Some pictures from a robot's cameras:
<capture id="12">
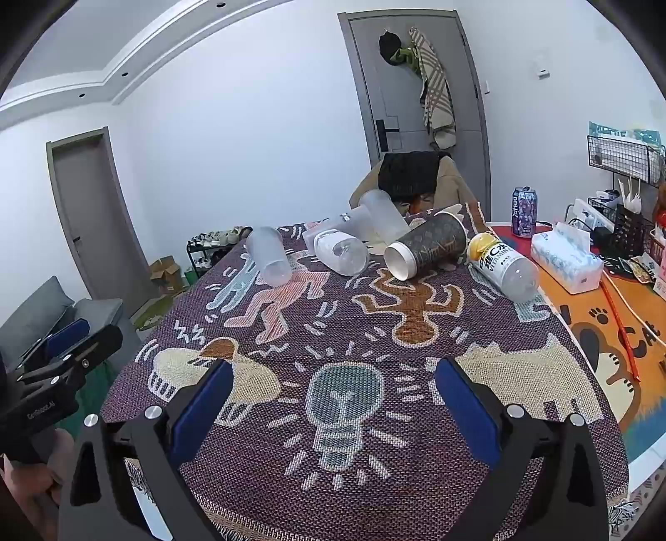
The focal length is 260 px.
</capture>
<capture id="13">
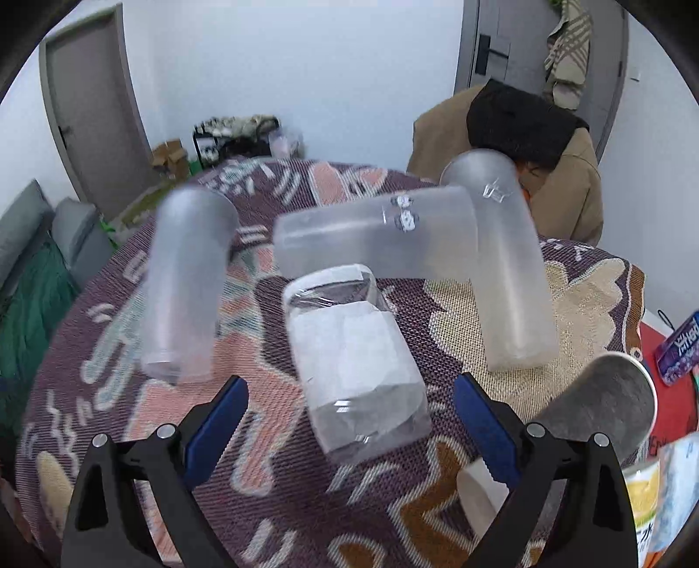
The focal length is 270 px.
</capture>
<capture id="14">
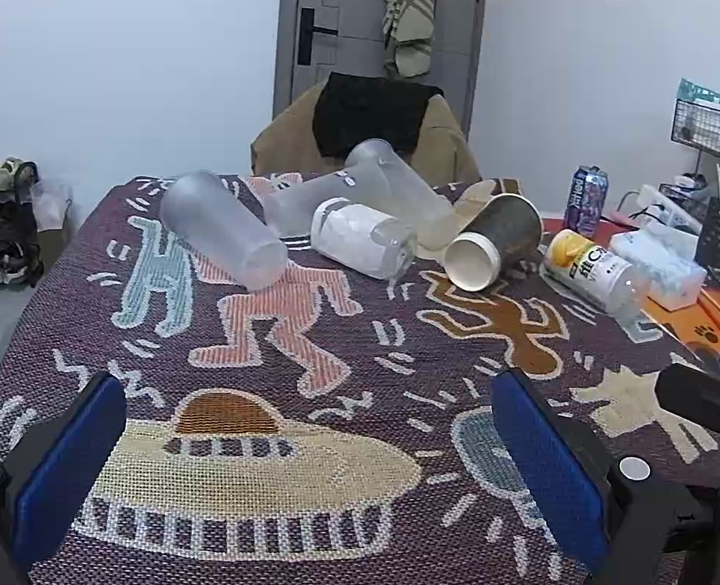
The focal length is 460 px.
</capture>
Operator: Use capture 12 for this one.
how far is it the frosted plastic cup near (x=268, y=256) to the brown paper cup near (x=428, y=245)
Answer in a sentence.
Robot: As the crow flies, the frosted plastic cup near (x=268, y=256) to the brown paper cup near (x=428, y=245) is 29.0 cm.
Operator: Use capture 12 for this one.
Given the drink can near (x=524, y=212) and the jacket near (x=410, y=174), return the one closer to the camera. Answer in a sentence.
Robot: Looking at the drink can near (x=524, y=212) and the jacket near (x=410, y=174), the camera sits closer to the drink can.
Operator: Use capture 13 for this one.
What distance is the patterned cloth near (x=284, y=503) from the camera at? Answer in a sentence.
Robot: Measured from the camera, the patterned cloth near (x=284, y=503) is 13.0 cm away.
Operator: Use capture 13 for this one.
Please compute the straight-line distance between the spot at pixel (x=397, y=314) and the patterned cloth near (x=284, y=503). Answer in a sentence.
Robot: Taking depth into account, the spot at pixel (x=397, y=314) and the patterned cloth near (x=284, y=503) are 16.6 cm apart.
